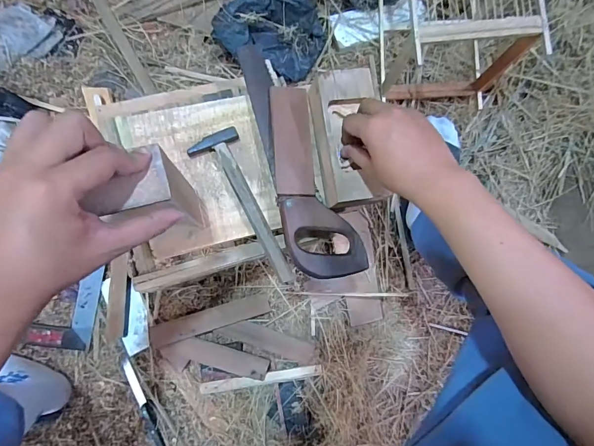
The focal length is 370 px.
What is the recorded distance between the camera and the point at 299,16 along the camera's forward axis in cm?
83.1

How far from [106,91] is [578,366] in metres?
0.846

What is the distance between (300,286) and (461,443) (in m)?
0.406

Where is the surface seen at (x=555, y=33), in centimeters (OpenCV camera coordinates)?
(52.1, -38.1, 73.9)

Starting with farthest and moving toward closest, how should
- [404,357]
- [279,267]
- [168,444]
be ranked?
[404,357], [168,444], [279,267]

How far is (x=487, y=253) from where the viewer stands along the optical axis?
32.8 cm

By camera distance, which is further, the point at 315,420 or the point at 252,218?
the point at 315,420

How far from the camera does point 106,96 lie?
73.5 cm

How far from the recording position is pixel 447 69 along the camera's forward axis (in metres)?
0.811

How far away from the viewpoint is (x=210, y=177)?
49.3 centimetres

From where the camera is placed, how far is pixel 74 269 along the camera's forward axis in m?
0.276

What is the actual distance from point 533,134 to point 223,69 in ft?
2.240

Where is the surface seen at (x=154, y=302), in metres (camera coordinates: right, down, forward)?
(-0.277, 0.155, 0.715)

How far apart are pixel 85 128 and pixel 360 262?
345mm

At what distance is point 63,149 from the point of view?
0.840 ft

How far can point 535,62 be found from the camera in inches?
30.24

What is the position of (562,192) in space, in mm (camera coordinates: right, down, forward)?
(561, -65, 778)

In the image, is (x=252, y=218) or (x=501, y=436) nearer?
(x=501, y=436)

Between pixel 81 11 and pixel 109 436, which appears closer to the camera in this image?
pixel 109 436

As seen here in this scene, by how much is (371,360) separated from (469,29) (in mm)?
630

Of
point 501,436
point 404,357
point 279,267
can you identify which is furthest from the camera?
point 404,357

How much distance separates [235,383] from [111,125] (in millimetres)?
498

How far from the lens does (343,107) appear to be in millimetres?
472
